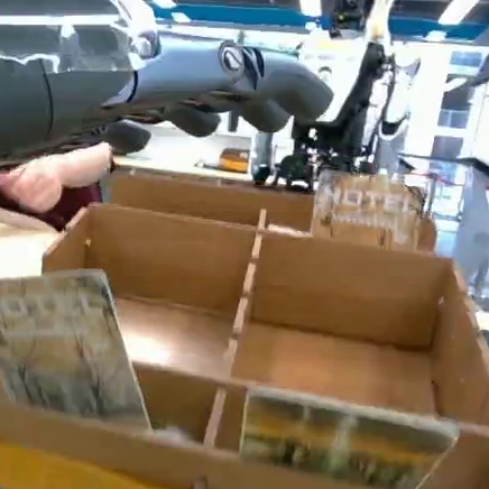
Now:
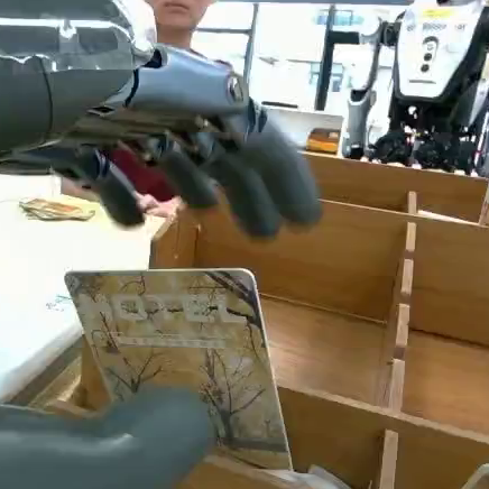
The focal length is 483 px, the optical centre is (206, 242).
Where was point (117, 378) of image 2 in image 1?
[7, 366]
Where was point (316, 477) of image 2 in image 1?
[170, 431]
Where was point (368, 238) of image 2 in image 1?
[226, 249]
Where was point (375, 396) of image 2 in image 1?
[226, 374]
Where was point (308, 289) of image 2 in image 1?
[182, 294]
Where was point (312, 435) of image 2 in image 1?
[164, 401]
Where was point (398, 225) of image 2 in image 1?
[250, 237]
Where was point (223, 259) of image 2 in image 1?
[110, 271]
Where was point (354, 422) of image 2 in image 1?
[194, 387]
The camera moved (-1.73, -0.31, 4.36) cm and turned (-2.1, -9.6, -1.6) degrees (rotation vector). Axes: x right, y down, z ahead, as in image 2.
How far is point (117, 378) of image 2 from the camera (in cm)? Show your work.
Match in image 1: (7, 366)
Lens distortion: small
With the camera's turn undone = (7, 366) rotated by (2.1, 9.6, 1.6) degrees = (95, 337)
Disparity in y = 337 - 378 = -41 px
Pixels from centre = 337 - 242 = 95 px
Depth = (focal length · move down - pixels from centre · move ahead) / disparity = (483 · (-0.31) - 95 · 4.36) / (-41) = (-149.73 - 414.2) / (-41) = -563.93 / (-41) = 13.8 cm
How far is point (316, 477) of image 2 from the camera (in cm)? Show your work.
Match in image 1: (170, 431)
Lens distortion: small
With the camera's turn undone = (170, 431) rotated by (2.1, 9.6, 1.6) degrees = (246, 411)
Disparity in x = 246 - 316 = -70 px
Pixels from centre = 246 - 206 = 40 px
Depth = (focal length · move right - pixels from centre · move ahead) / disparity = (483 · (-1.73) - 40 · 4.36) / (-70) = (-835.59 - 174.4) / (-70) = -1009.99 / (-70) = 14.4 cm
